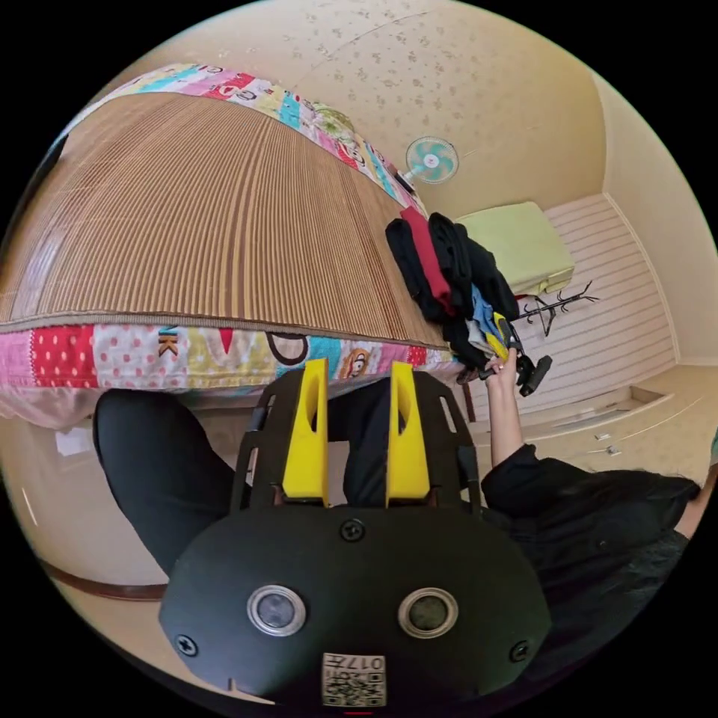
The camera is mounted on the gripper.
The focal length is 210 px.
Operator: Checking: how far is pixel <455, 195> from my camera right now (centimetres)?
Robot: Looks like 136.8 cm.
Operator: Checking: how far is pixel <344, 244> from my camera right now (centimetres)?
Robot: Looks like 41.7 cm.
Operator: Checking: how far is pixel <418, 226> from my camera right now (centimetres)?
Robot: Looks like 53.6 cm.
